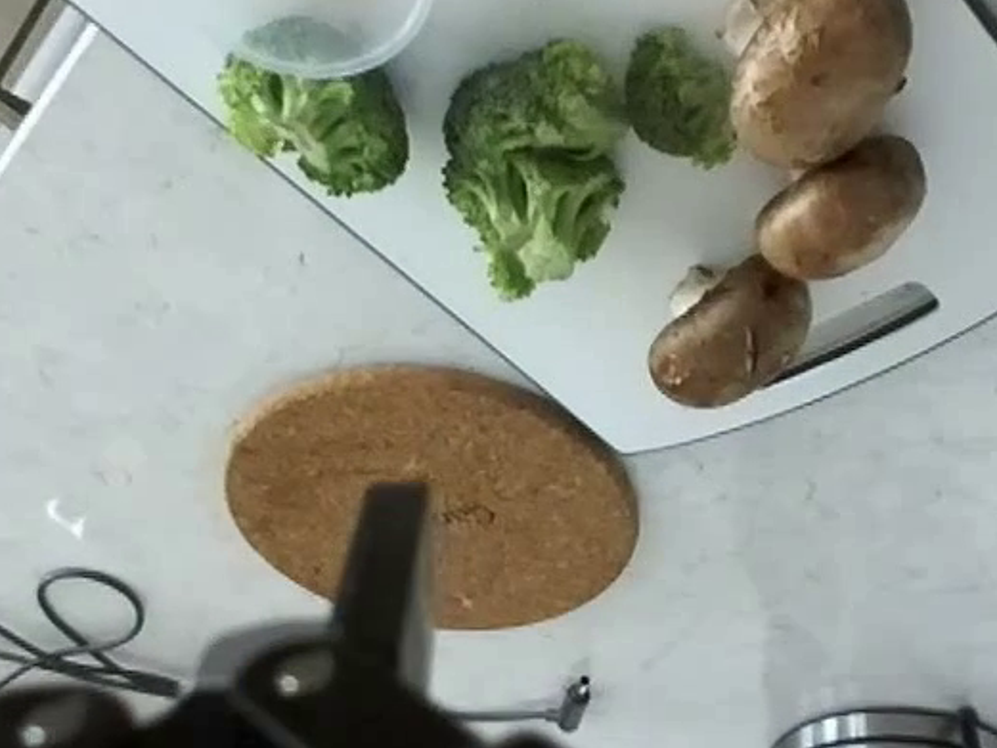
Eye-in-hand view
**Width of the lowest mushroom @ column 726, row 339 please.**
41 mm

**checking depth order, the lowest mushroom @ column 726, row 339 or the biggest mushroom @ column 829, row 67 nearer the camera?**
The biggest mushroom

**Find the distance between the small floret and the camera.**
407 mm

